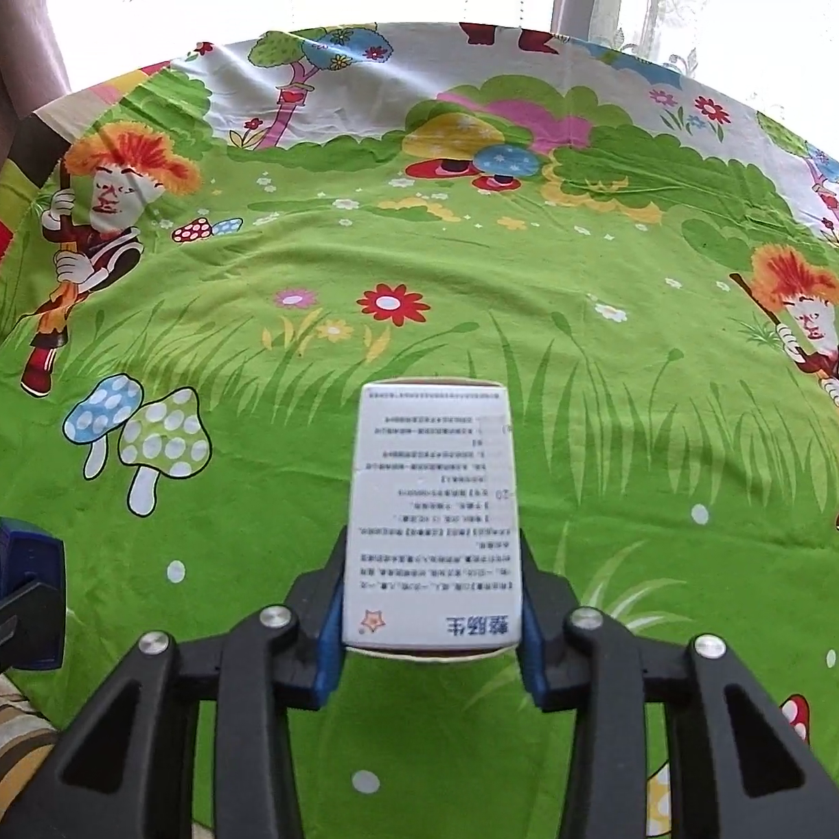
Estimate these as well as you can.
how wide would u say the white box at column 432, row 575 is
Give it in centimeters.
3.9 centimeters

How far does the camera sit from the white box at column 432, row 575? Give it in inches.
3.5 inches

